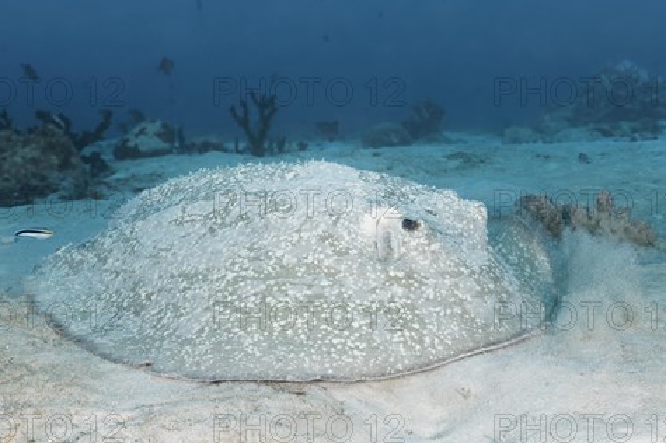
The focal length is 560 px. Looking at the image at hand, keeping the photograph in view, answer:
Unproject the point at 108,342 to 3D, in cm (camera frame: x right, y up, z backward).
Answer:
(-145, -79, -367)

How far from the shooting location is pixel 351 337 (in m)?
3.22

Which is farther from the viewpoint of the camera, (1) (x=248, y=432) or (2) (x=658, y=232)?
(2) (x=658, y=232)

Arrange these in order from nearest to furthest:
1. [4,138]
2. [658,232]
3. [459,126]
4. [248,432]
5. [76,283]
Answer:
[248,432] < [76,283] < [658,232] < [4,138] < [459,126]

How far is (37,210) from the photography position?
30.4ft

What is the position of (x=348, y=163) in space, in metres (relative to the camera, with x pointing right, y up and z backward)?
(0.33, 1.23, -12.00)

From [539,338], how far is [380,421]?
1.40m

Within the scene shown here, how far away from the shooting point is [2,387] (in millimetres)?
3516

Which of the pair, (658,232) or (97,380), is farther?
(658,232)

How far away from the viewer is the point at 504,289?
12.2 feet

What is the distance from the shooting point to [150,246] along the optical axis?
4.39 meters

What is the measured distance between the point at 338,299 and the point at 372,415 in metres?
0.72

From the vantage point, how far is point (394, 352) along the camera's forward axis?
3141 mm

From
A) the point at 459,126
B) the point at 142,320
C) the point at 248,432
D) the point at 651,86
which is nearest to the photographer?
the point at 248,432

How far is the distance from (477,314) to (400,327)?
0.53 meters

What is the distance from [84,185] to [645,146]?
12.3 metres

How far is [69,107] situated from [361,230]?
84.5 metres

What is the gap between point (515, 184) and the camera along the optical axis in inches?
394

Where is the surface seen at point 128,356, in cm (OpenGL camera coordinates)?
(-126, -83, -347)

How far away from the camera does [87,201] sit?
1023cm

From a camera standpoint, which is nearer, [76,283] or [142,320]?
[142,320]

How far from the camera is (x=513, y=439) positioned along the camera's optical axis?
3.03 metres

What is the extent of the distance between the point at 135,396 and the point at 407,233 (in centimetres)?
198
